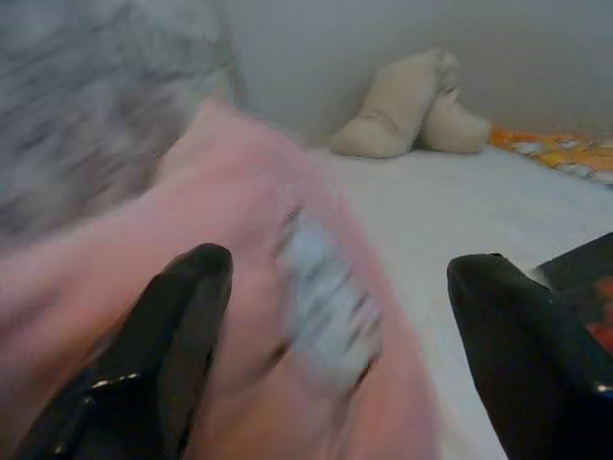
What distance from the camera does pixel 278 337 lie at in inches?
5.11

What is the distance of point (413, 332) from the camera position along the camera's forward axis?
41.4 cm

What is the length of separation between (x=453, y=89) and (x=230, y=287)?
1248 millimetres

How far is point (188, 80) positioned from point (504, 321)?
1.694 feet

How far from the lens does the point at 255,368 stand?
11.6 centimetres

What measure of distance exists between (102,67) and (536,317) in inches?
12.08

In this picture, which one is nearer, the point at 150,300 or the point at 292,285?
the point at 150,300

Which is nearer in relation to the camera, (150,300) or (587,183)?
(150,300)

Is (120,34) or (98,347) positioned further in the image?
(120,34)

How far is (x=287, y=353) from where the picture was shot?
13.2cm

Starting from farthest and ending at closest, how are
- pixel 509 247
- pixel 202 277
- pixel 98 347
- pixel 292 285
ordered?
pixel 509 247 → pixel 292 285 → pixel 202 277 → pixel 98 347

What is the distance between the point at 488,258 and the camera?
3.84 inches

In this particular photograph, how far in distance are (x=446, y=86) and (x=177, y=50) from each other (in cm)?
91.8

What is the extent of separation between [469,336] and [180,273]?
6.7 cm

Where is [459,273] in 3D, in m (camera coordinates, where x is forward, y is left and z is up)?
(0.097, -0.037, -0.011)

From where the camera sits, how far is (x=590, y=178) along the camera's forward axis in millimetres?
965

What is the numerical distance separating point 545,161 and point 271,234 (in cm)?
114.6

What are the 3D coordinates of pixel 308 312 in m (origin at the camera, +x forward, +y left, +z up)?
(0.151, 0.000, -0.032)

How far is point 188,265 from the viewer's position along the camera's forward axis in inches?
3.41

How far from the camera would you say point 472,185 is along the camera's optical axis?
35.78 inches

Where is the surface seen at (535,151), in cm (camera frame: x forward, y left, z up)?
(116.2, -67.8, 23.7)

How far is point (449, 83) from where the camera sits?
1.163 m

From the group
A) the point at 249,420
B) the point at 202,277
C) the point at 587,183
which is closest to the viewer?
the point at 202,277
